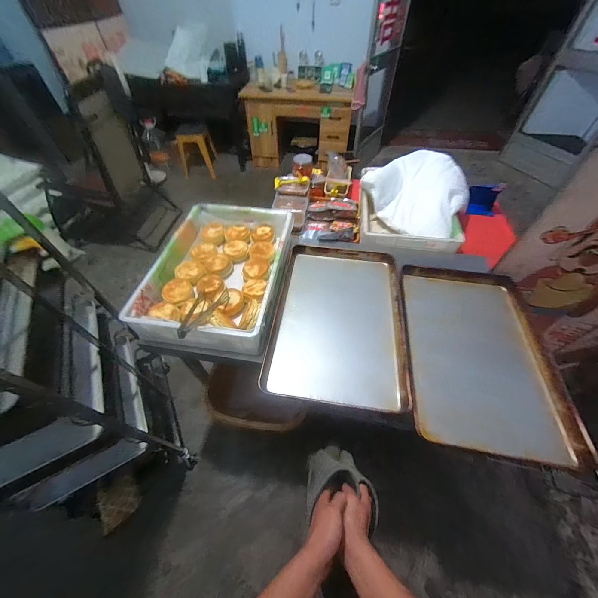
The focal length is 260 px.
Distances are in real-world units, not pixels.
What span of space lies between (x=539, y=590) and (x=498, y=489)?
32.9 cm

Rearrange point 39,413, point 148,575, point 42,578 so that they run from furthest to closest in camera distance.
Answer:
1. point 148,575
2. point 42,578
3. point 39,413

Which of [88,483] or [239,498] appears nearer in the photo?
[88,483]

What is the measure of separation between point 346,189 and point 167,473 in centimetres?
169.8

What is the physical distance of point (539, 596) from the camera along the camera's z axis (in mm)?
1049

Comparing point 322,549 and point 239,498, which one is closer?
point 322,549

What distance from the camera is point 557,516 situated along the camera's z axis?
3.867ft

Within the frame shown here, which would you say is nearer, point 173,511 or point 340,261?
point 340,261

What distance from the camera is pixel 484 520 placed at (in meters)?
1.271

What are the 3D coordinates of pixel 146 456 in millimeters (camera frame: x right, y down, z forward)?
(-717, 742, 1220)

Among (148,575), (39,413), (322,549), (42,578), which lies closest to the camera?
(322,549)

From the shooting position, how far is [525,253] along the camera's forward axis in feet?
3.024

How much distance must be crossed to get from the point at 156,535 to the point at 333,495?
3.810ft

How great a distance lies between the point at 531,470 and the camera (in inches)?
48.27

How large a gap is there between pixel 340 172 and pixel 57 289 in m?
1.400

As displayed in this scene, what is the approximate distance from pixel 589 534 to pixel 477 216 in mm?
1543

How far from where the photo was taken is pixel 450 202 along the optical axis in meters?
1.175

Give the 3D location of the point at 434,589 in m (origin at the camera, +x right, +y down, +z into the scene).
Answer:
(0.548, 1.171, 1.047)

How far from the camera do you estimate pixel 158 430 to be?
1282 millimetres

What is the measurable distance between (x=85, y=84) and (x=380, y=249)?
196.3cm

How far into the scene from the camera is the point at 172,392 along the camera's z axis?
161.4cm

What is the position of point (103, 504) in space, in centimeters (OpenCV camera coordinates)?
(-82.0, 86.2, 109.1)

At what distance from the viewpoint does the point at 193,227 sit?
1016 mm
